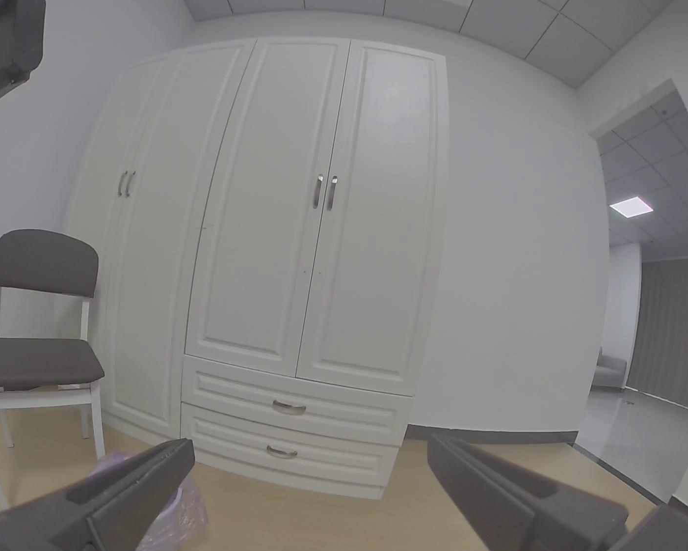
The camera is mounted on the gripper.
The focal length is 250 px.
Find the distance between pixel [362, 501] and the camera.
roughly 28.4 inches
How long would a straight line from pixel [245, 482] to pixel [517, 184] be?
roughly 82.3 inches
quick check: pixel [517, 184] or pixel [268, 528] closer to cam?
pixel [268, 528]
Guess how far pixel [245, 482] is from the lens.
roughly 26.9 inches
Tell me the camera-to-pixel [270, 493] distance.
roughly 26.2 inches
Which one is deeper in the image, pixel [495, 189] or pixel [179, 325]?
pixel [495, 189]
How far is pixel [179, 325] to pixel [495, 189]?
roughly 69.2 inches
